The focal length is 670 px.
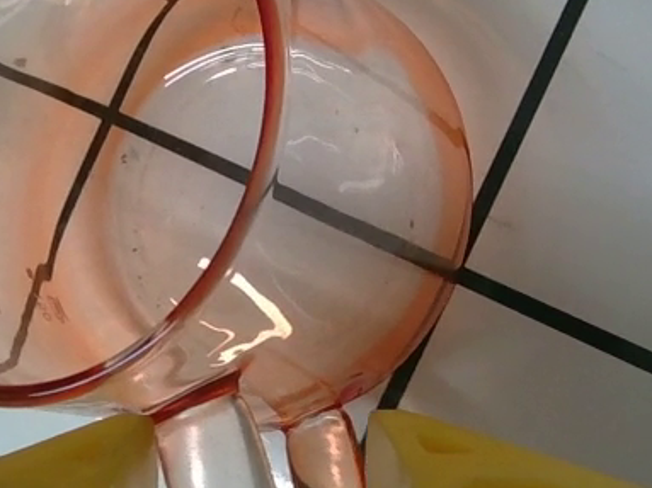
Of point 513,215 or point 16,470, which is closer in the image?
point 16,470

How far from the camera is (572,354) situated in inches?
5.62

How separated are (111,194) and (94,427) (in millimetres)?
103

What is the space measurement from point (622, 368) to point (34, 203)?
140mm

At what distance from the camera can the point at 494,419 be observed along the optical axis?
146mm

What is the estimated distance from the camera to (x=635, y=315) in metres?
0.140

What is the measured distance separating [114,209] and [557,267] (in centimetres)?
10.9

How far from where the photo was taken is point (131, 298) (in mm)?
171

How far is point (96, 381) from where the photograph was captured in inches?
3.12

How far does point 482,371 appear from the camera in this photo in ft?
0.482

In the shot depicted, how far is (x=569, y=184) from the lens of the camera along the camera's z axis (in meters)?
0.146

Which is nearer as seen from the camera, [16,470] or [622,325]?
[16,470]

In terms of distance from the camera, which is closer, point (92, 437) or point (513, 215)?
point (92, 437)

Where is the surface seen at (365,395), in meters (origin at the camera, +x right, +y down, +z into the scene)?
(0.008, 0.033, 0.152)

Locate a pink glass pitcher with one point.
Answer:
(128, 128)

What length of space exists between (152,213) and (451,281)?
7.7cm

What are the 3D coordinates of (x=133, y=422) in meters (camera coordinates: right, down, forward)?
(-0.024, 0.023, 0.084)

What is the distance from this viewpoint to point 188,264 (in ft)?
0.550
